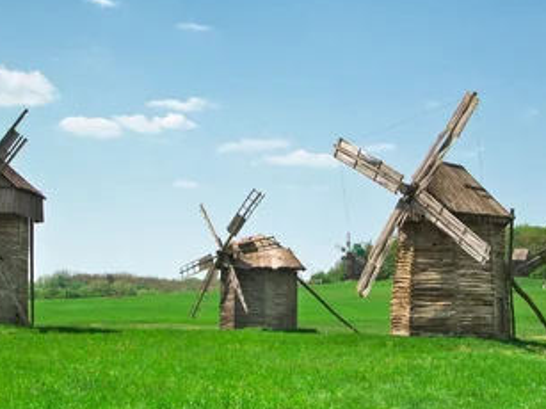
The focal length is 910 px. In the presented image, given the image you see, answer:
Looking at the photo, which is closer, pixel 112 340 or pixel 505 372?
pixel 505 372

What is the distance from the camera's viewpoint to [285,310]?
182 feet

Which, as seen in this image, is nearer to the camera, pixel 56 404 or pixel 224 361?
pixel 56 404

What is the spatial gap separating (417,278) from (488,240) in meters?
4.10

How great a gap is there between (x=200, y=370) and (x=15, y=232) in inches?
989

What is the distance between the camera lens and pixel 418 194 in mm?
40980

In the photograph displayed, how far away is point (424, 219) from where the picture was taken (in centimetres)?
4116

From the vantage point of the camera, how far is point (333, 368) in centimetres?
2698

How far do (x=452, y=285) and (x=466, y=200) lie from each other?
4183 mm

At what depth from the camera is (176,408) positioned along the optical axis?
18.0m

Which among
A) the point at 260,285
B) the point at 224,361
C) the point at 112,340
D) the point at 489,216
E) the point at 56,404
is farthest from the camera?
the point at 260,285

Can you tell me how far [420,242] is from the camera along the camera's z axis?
41.7 m

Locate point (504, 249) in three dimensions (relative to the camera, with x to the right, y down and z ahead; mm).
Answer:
(11133, 2186, 43841)

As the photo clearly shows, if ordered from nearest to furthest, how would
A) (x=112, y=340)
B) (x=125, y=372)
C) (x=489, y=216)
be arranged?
(x=125, y=372), (x=112, y=340), (x=489, y=216)

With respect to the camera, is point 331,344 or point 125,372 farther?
point 331,344

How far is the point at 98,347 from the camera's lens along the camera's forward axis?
32012 millimetres

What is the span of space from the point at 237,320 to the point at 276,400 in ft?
118

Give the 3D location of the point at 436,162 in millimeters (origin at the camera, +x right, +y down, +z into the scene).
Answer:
(7520, -1914, 41735)

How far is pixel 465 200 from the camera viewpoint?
42530mm

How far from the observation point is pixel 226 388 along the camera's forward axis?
21.1m

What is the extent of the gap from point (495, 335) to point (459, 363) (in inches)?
482

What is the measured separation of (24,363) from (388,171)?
2122 cm

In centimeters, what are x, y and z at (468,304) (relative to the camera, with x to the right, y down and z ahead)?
(887, 455, 4147)
